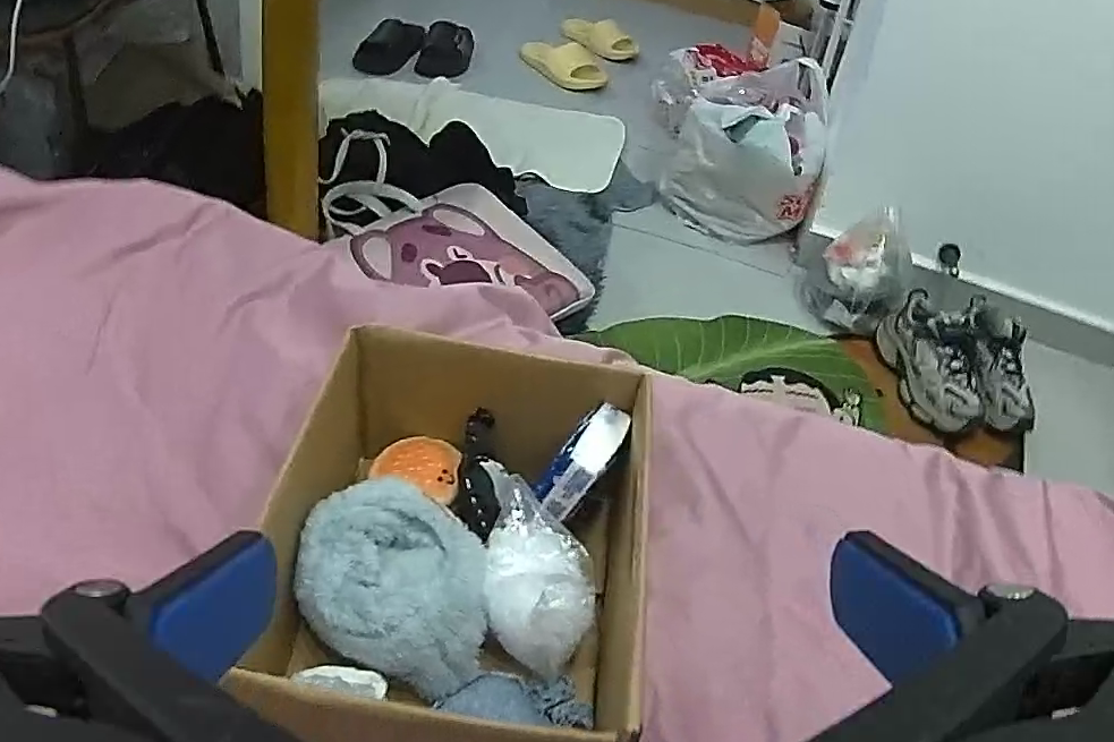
Input: teleop here, will the grey plush toy seen at (x=388, y=565) fit between the pads at 4 cm open? (yes/no)
Output: no
Input: How far is the pink bedsheet seen at (x=10, y=392) from where the picture was taken? [centimetres]
Output: 43.7
Input: What distance separates the grey plush toy seen at (x=388, y=565) from the camera? [centimetres]
Output: 33.4
Input: From the camera, how far is the cardboard box seen at (x=394, y=382)? [centimetres]
Output: 42.4
